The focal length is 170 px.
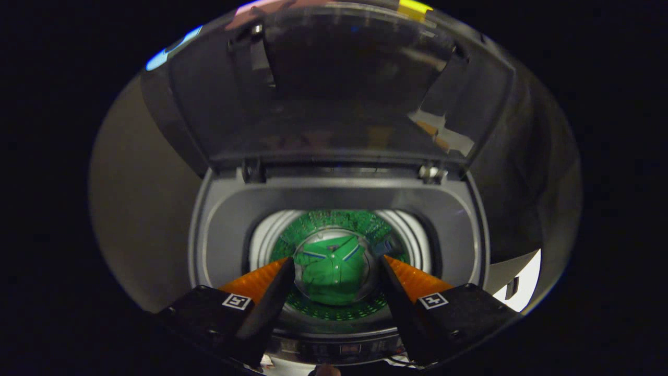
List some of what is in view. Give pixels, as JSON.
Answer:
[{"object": "washing machine drum", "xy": [417, 235]}]

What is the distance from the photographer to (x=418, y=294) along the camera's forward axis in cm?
8.4

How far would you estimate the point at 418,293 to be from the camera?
8.6 centimetres

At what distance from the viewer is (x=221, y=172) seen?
22.4 centimetres

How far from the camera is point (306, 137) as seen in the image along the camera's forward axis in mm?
196

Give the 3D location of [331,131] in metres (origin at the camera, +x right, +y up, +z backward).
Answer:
(-0.007, 0.086, -0.191)

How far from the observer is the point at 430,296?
7.2 cm

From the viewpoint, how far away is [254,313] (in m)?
0.065

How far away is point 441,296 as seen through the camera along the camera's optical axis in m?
0.070

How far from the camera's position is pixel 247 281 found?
0.333ft
